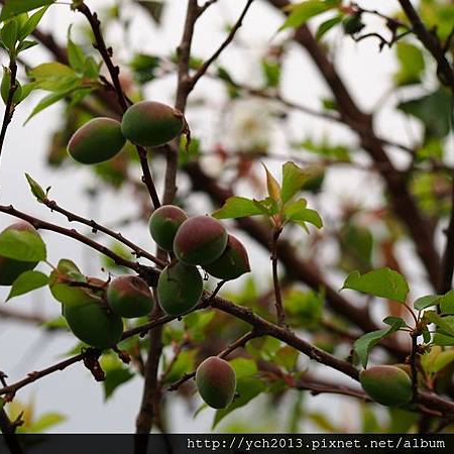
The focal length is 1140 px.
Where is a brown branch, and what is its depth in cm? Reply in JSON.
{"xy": [104, 230], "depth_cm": 53.4}
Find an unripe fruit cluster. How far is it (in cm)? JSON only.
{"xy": [130, 128], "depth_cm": 55.5}
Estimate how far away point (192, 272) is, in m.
0.517
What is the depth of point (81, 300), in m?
0.503
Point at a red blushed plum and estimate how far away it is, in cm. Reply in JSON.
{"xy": [200, 240], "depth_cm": 50.3}
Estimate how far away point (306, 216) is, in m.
0.589
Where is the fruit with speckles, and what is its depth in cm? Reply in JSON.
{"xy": [151, 123], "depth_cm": 55.0}
